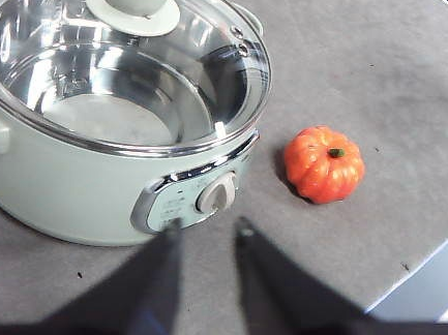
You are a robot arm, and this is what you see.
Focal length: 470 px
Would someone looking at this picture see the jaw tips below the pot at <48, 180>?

Yes.

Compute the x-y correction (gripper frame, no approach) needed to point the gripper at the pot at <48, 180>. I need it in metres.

0.109 m left, 0.066 m down.

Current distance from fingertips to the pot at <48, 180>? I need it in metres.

~0.214 m.

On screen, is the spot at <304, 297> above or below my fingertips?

Below.

